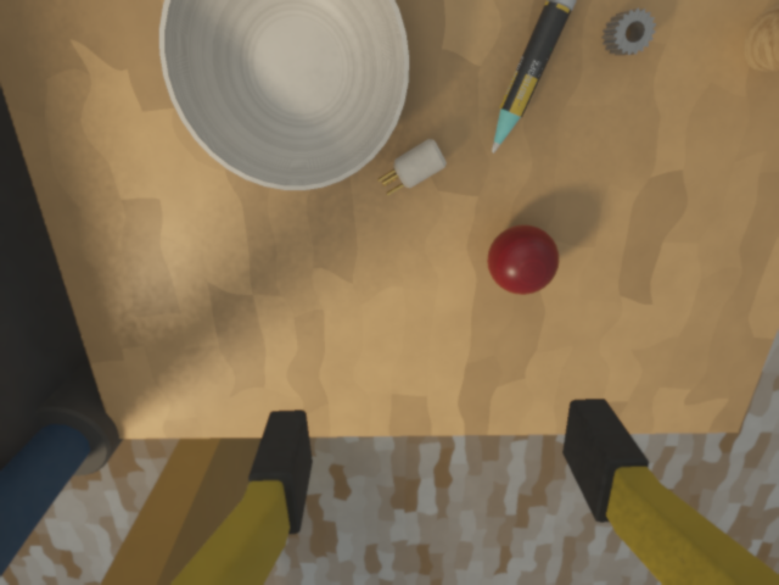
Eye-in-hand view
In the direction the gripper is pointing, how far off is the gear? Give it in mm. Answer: I'd say 293 millimeters.
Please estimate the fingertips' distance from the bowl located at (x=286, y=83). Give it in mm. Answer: Roughly 321 millimeters.
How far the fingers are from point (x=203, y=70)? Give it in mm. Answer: 326 millimeters in a straight line.
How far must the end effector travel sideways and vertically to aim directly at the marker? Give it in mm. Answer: You'd go 95 millimeters right and 82 millimeters up.
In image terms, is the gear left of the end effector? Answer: No.
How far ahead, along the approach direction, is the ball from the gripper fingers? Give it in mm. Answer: About 254 millimeters along the axis.
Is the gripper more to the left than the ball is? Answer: Yes.
